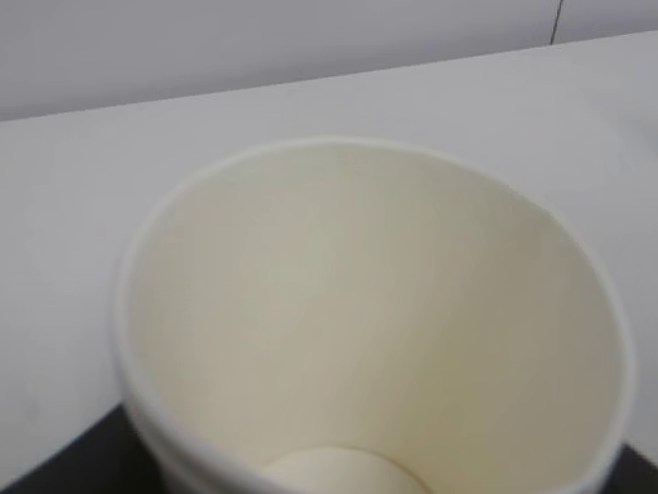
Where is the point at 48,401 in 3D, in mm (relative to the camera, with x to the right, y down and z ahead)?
(-75, 41, 174)

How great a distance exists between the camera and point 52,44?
0.305 meters

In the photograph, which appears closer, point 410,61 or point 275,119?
point 275,119

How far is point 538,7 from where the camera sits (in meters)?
0.441

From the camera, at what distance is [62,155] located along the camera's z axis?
0.916 ft

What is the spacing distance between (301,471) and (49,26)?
0.821ft

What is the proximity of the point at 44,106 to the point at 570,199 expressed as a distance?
254mm

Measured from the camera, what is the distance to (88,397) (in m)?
0.176

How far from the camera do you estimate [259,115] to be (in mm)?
323

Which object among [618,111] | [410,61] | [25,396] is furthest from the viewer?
[410,61]

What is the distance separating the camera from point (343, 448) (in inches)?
5.93

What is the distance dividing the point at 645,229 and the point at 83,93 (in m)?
0.270

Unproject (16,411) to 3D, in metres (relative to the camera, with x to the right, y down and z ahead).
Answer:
(-0.082, 0.043, 0.171)

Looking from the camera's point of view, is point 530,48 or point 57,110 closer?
point 57,110

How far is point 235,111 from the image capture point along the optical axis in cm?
32.4

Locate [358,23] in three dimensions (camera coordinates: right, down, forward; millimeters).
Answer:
(18, -135, 380)

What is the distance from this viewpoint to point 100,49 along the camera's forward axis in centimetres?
31.6

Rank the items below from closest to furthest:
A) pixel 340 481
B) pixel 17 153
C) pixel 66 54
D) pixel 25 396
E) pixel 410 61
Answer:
pixel 340 481, pixel 25 396, pixel 17 153, pixel 66 54, pixel 410 61

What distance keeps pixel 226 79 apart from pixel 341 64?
0.075 meters

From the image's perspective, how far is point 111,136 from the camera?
0.295 metres

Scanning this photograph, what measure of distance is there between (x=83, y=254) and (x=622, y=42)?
1.330ft

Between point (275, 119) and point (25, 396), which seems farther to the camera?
point (275, 119)

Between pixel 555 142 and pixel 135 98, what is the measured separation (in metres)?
0.219
